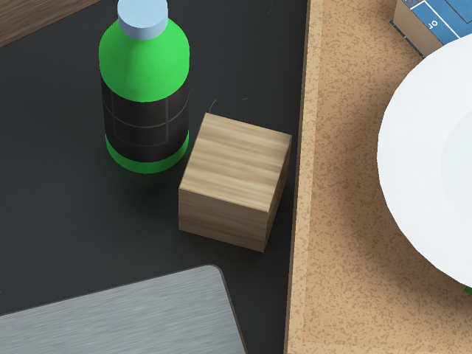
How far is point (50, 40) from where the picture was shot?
1116mm

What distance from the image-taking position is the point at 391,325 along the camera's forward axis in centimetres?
101.5

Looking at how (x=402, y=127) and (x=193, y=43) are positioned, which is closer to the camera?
(x=402, y=127)

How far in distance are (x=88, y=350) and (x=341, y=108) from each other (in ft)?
0.82

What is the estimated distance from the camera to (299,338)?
3.052ft

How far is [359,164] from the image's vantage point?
107.2 centimetres

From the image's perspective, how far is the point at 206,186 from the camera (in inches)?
39.22

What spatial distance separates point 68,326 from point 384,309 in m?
0.20

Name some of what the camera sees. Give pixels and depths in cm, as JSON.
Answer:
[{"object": "bottle", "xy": [145, 87], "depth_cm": 97.2}]

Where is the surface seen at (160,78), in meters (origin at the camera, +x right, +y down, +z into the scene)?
(-0.046, -0.060, 0.971)

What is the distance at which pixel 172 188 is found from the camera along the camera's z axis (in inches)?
41.79

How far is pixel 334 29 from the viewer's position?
1.12m

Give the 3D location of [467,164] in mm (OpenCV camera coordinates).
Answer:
(151, -8, 1032)

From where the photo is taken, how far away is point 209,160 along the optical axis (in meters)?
1.01

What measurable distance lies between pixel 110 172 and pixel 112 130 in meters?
0.04

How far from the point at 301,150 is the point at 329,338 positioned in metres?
0.12

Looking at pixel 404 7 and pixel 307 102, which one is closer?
pixel 307 102
